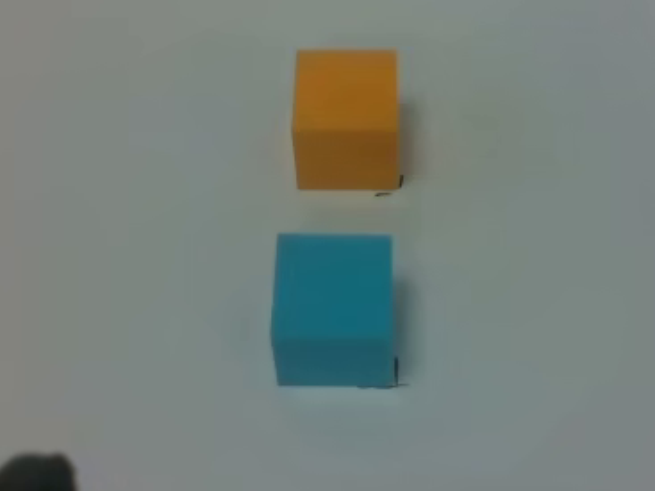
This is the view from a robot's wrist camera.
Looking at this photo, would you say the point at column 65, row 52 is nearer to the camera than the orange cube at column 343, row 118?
No
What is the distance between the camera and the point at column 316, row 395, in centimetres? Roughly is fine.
Its depth is about 40 centimetres.
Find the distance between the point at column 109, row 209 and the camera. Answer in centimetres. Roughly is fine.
Approximately 44 centimetres.
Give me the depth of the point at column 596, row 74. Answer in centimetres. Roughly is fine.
I'd say 48 centimetres.
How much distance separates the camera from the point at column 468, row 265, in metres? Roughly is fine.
Approximately 0.42 metres.
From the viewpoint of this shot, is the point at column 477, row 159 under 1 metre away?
Yes
